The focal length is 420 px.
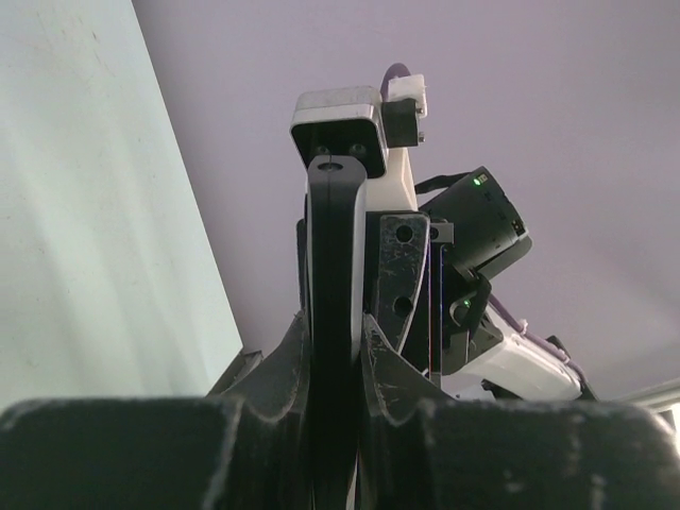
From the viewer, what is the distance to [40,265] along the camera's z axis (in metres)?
0.309

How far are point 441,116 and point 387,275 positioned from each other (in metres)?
0.615

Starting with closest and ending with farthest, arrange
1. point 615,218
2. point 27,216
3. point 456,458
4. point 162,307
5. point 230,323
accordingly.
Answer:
point 456,458 → point 27,216 → point 162,307 → point 230,323 → point 615,218

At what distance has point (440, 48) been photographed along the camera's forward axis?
0.718 metres

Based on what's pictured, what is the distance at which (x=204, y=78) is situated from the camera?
0.737 metres

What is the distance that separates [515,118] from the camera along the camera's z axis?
0.731 metres

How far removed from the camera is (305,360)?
10.3 centimetres

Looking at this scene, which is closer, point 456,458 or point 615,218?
point 456,458

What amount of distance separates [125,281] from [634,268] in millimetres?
843

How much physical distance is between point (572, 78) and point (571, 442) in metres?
0.847

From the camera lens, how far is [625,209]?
0.753 meters

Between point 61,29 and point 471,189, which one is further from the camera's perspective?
point 61,29

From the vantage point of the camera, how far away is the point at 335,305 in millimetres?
98

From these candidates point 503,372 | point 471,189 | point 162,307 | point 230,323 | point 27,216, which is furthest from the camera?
point 230,323

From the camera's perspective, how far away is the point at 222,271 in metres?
0.779

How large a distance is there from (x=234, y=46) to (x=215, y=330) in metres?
0.498

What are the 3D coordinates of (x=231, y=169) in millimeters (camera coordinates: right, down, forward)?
(-206, -162, 756)

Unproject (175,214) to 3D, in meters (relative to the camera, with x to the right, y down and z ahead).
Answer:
(-0.239, -0.063, 0.589)

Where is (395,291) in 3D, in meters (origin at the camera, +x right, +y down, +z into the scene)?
(0.024, 0.015, 0.192)

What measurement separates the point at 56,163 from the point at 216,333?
0.330 meters

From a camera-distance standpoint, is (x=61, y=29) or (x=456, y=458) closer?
(x=456, y=458)

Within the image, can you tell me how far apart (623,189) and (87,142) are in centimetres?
83.6

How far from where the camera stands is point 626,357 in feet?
2.605
